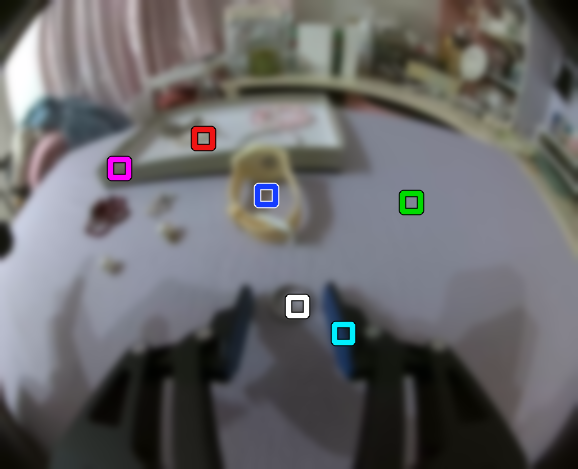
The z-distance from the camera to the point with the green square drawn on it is 17.7 centimeters.
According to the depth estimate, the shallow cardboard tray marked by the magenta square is 19.2 centimeters from the camera.
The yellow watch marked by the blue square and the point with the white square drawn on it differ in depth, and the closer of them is the point with the white square drawn on it.
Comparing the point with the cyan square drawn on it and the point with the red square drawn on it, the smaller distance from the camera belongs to the point with the cyan square drawn on it.
